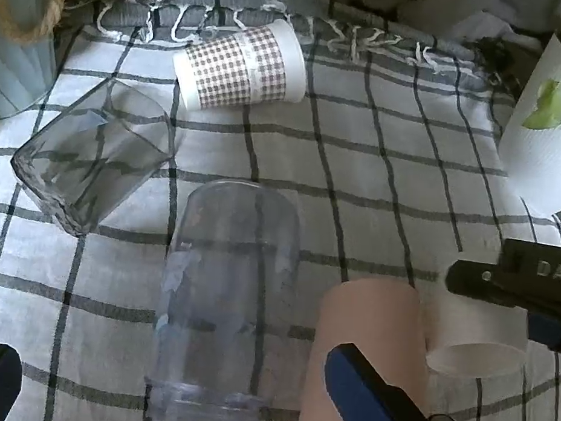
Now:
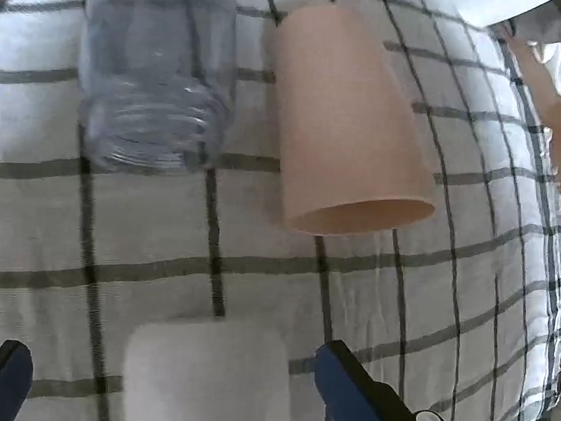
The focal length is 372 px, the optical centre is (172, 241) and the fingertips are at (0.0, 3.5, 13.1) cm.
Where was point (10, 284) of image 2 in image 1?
out of view
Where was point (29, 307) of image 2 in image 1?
out of view
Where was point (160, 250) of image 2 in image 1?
out of view
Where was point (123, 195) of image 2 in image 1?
out of view
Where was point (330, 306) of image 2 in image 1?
out of view
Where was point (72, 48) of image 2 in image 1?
[151, 289]
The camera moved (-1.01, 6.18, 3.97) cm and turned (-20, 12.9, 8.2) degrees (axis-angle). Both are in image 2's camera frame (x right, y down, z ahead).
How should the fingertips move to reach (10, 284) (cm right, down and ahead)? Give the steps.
In image 1: out of view, so can't triangulate
Depth by eye ~ 16.3 cm
Right of the camera ~ -7.7 cm
Down from the camera ~ 2.1 cm
Offset = (right, down, depth) - fingertips = (-7.7, 2.1, 16.3) - (0.0, 3.5, 13.1) = (-7.7, -1.4, 3.2) cm
If I closed now, would that point be between the fingertips? no
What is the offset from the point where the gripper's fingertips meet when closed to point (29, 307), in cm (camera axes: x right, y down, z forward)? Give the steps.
In image 1: out of view, so can't triangulate
Depth by eye ~ 16.3 cm
Right of the camera ~ -6.7 cm
Down from the camera ~ 3.1 cm
Offset = (right, down, depth) - fingertips = (-6.7, 3.1, 16.3) - (0.0, 3.5, 13.1) = (-6.7, -0.4, 3.2) cm
If I closed now, would that point be between the fingertips? no
